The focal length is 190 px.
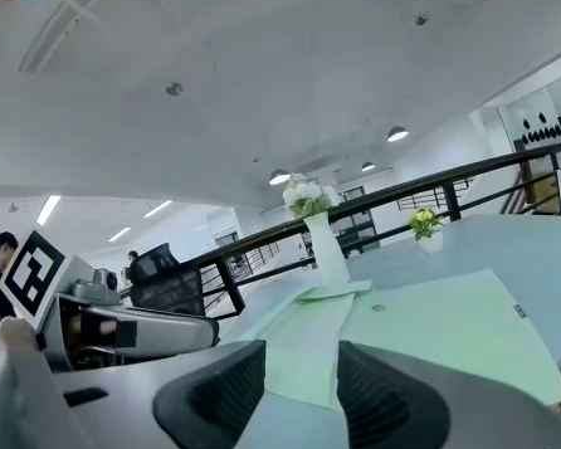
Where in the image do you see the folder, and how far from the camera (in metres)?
(453, 327), 0.197 metres

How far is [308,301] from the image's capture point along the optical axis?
1.652 feet

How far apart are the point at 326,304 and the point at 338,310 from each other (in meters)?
0.053

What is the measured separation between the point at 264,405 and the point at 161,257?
104.7 centimetres

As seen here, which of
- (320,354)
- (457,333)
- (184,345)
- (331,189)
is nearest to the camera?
(184,345)

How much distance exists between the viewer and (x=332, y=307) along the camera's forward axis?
0.418m

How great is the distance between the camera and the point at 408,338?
228 millimetres

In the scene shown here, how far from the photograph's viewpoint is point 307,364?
10.22 inches

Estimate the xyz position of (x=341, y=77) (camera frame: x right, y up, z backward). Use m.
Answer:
(1.072, 2.839, -3.103)

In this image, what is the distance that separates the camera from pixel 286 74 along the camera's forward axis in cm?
285.2

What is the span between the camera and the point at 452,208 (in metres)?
0.842

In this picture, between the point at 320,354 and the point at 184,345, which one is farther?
the point at 320,354

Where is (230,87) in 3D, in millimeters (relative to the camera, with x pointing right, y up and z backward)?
(-823, 2201, -2758)

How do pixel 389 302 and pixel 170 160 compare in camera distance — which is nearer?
pixel 389 302

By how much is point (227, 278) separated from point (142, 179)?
2.628 metres

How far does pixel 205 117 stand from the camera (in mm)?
3107

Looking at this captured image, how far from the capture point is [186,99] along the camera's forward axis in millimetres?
2598

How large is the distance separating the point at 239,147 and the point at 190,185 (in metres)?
1.358
